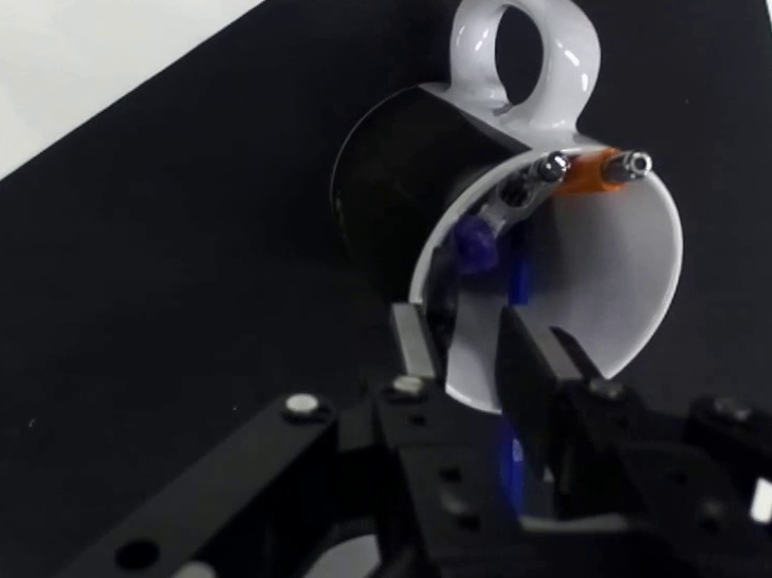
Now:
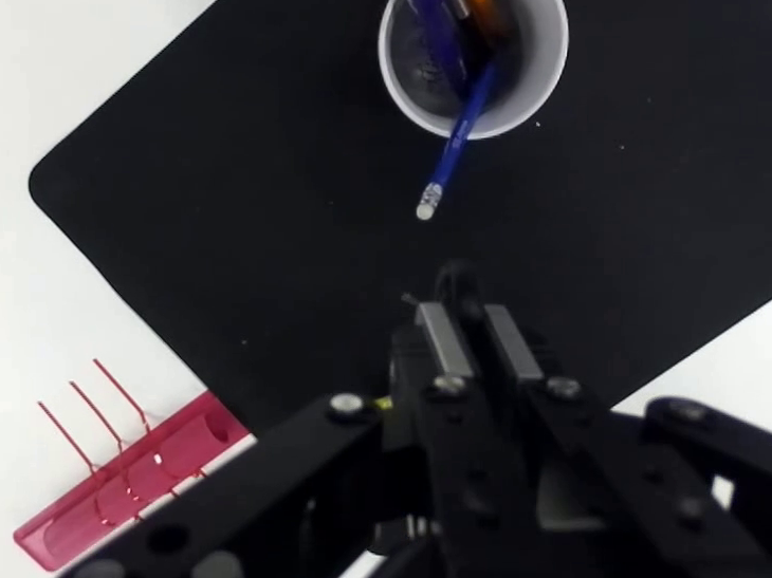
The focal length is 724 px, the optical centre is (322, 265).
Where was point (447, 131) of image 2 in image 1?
hidden
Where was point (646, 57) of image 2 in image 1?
hidden
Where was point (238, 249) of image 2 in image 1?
[92, 466]
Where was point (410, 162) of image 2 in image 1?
[346, 356]
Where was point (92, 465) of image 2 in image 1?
out of view
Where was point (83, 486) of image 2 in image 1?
out of view
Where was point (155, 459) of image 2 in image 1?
out of view
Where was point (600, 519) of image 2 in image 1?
on the gripper
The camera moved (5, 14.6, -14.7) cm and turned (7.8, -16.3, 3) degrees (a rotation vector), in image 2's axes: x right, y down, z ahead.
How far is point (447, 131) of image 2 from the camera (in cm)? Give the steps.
In image 1: hidden, so can't triangulate
Estimated depth ≈ 35.3 cm
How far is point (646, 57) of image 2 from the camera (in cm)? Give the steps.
In image 1: hidden, so can't triangulate
Estimated depth ≈ 43.4 cm
